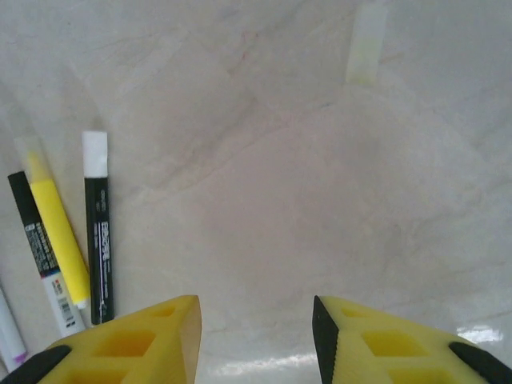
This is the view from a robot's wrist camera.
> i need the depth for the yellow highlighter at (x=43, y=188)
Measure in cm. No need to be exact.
The yellow highlighter at (x=43, y=188) sits about 23 cm away.
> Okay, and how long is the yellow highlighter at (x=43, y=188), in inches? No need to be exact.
Maybe 5 in.
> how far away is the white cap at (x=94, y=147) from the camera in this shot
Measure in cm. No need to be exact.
About 21 cm from the camera.
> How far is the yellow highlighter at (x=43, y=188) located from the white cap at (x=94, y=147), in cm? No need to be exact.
Roughly 6 cm.
